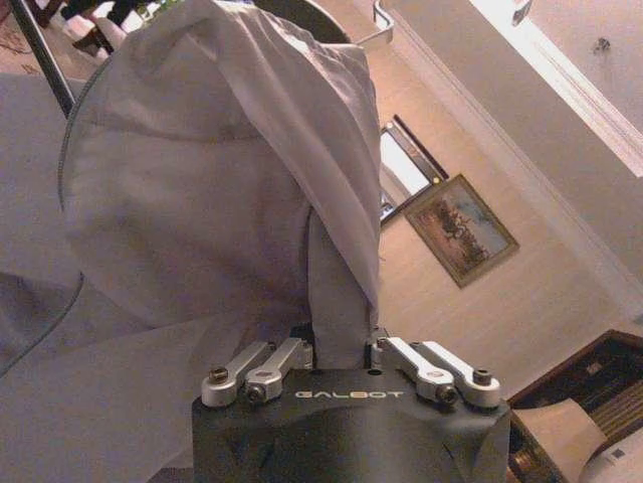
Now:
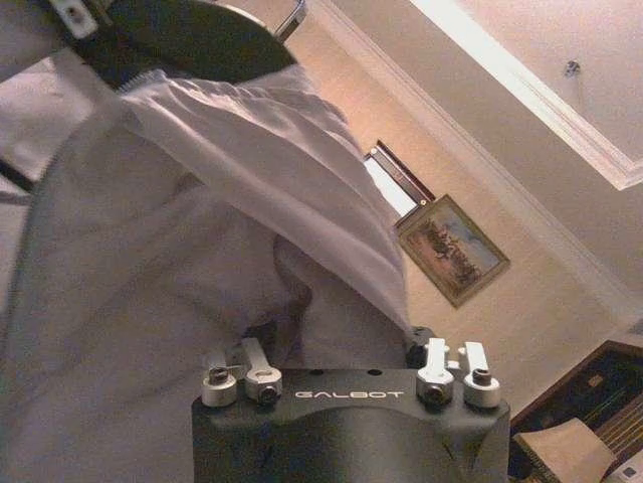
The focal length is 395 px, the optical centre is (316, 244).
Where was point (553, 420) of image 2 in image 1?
[548, 400]
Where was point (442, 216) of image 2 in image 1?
[454, 196]
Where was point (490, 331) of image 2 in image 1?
[494, 314]
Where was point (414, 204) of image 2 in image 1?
[427, 182]
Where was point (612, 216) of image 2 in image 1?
[627, 203]
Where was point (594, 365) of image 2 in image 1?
[594, 353]
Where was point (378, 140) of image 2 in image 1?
[395, 114]
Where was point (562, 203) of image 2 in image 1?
[577, 188]
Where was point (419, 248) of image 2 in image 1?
[428, 226]
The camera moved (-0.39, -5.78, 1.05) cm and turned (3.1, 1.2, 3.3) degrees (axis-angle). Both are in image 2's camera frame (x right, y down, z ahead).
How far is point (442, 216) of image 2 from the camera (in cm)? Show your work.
Same point in image 1: (454, 196)
Lens distortion: small
With the camera's turn undone = (454, 196) rotated by (-3.1, -1.2, -3.3) degrees = (442, 210)
Shift in y = 210 - 216 = -6 px, too small to triangulate
Depth ≈ 356.6 cm
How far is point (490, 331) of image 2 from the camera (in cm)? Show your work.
Same point in image 1: (494, 314)
Lens distortion: small
With the camera's turn undone = (494, 314) rotated by (-3.1, -1.2, -3.3) degrees = (490, 325)
Shift in y = 325 - 331 = -6 px, too small to triangulate
Depth ≈ 341.5 cm
